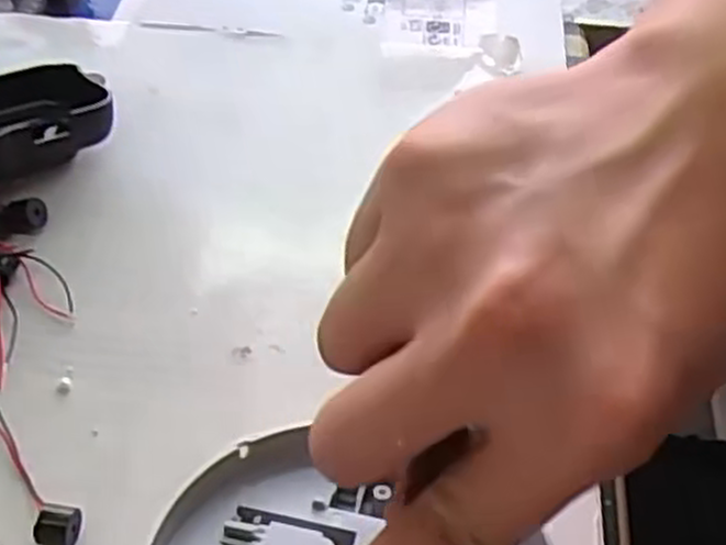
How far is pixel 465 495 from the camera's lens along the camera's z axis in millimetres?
181

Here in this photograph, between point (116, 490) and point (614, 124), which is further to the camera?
point (116, 490)

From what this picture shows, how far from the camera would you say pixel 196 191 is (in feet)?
1.174

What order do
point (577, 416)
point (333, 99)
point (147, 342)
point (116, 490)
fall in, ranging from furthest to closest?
point (333, 99), point (147, 342), point (116, 490), point (577, 416)

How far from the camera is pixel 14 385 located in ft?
0.939

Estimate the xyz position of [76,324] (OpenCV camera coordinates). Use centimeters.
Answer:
(-10.0, 1.8, 30.9)

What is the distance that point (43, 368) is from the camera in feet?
0.968

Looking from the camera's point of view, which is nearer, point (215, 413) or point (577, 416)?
point (577, 416)

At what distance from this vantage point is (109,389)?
0.951 ft

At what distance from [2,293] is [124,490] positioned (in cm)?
9.1

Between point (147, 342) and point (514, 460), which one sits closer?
point (514, 460)

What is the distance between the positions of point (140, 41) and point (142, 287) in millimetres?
153

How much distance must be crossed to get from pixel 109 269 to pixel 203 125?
92 millimetres

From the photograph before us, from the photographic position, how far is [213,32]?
424 mm

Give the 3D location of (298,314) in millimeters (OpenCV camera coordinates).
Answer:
(-23, 15, 311)

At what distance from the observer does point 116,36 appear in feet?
1.374

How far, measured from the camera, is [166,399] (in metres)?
0.288

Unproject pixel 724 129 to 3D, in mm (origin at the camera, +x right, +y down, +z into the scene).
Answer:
(79, -32, 192)

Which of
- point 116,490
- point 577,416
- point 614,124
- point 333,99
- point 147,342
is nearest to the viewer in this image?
point 577,416

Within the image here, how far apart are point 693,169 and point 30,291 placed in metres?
0.232

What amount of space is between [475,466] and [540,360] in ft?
0.102

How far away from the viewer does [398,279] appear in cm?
18.6

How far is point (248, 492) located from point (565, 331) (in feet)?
0.401
